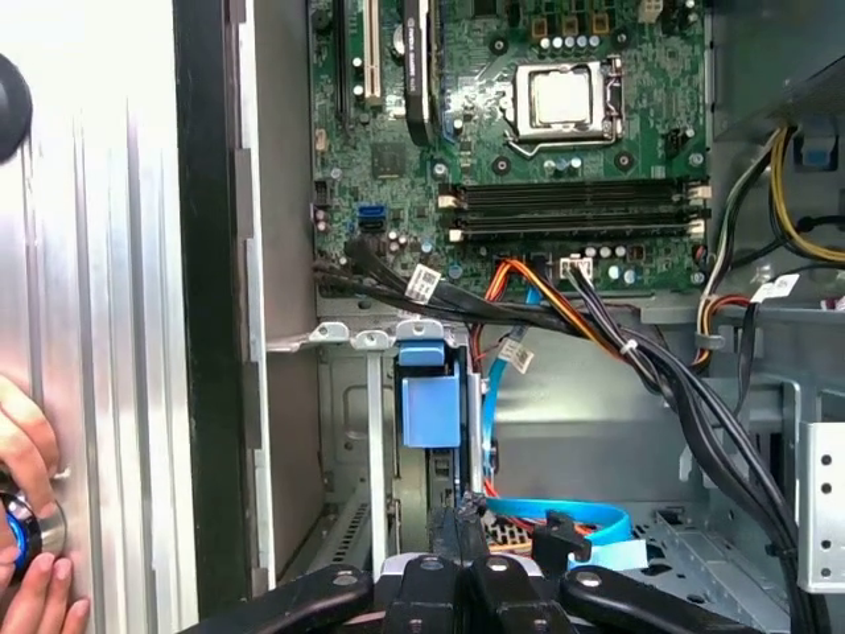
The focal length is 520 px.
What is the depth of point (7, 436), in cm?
34.3
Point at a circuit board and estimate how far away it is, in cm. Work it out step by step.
Position in the image: (374, 171)
Endpoints: (314, 145), (705, 145)
Size in pixels = 705 − 314 = 391 px
Actual size ≈ 24.3 cm
Distance = focal length × actual size / size in pixels = 520 × 24.3 / 391 = 32.3 cm
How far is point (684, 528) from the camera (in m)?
0.327
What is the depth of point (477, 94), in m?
0.327
